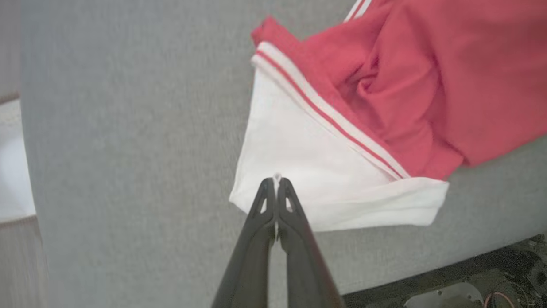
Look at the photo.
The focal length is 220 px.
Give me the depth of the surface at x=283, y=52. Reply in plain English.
Roughly 16.8 cm.
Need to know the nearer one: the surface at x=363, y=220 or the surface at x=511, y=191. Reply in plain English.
Pretty sure it's the surface at x=363, y=220.
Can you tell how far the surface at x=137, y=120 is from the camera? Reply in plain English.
Depth: 18.0 cm.
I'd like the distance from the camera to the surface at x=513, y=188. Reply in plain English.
Roughly 18.8 cm from the viewpoint.
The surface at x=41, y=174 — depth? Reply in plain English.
About 18.4 cm.
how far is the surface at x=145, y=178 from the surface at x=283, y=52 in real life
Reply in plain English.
14.9 cm or so.
